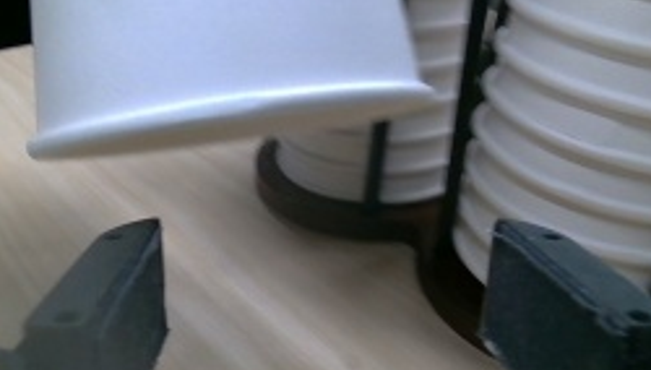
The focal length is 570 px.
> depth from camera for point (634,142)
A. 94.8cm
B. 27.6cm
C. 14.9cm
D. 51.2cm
C
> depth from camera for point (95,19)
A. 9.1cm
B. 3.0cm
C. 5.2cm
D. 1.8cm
A
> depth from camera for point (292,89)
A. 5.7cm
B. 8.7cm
B
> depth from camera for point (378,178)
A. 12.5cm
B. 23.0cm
B
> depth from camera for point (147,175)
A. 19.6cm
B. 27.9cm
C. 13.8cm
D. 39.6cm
B
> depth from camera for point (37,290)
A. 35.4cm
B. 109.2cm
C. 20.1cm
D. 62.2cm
C
